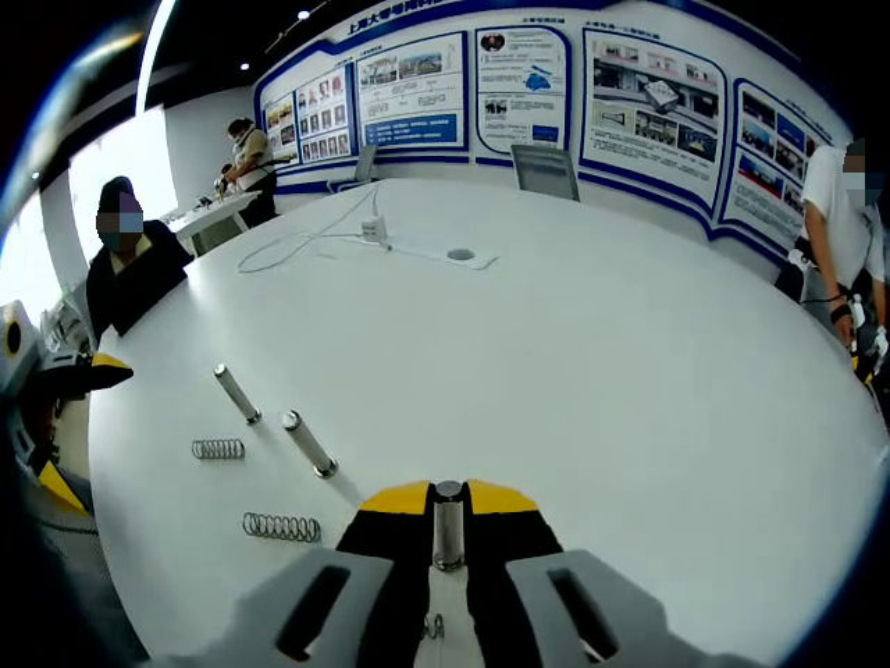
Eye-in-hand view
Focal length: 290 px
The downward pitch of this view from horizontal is 39 degrees.
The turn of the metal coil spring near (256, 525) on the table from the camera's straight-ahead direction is 83 degrees.
